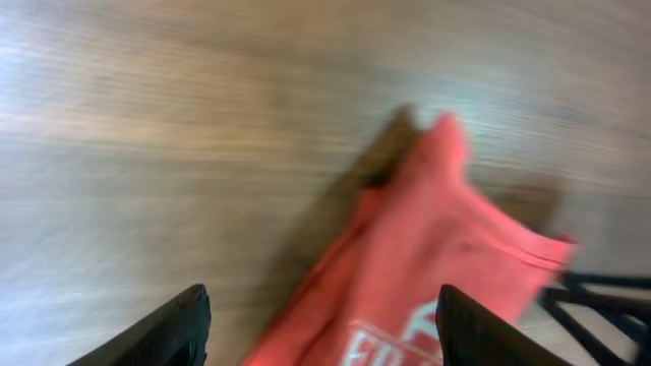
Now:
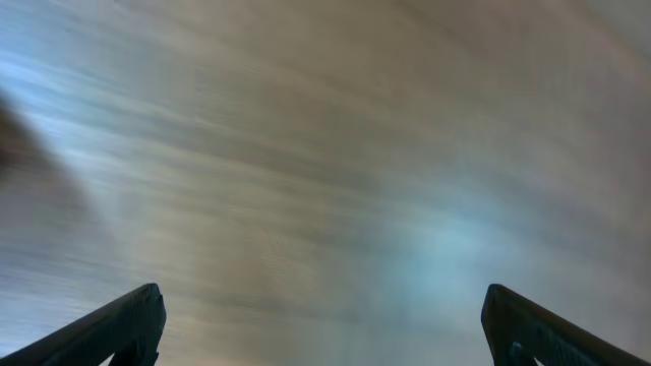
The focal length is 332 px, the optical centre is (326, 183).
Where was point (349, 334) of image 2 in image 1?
[283, 85]
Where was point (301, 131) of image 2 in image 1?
out of view
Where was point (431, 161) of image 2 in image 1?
out of view
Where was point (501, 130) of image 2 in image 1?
out of view
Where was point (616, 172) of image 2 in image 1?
out of view
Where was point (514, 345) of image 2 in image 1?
on the gripper
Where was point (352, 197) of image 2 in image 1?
out of view
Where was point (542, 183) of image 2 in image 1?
out of view
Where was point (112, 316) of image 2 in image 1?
on the gripper
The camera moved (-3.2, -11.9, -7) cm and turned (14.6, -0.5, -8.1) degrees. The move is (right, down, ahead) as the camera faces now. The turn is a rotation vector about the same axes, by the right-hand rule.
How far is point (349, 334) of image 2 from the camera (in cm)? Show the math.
In image 1: (283, 85)
Lens distortion: small
With the camera's turn undone = (283, 85) rotated by (-14.6, 0.5, 8.1) degrees = (295, 167)
Disparity in y = 167 − 334 = -167 px
Pixels from centre = 167 − 183 = -16 px
Depth = (focal length × move down − pixels from centre × move ahead) / disparity = (332 × (-11.9) − (-16) × (-7)) / (-167) = (-3950.8 − 112) / (-167) = -4062.8 / (-167) = 24.3 cm
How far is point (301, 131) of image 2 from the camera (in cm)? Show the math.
In image 1: out of view, so can't triangulate
Depth ≈ 21.8 cm
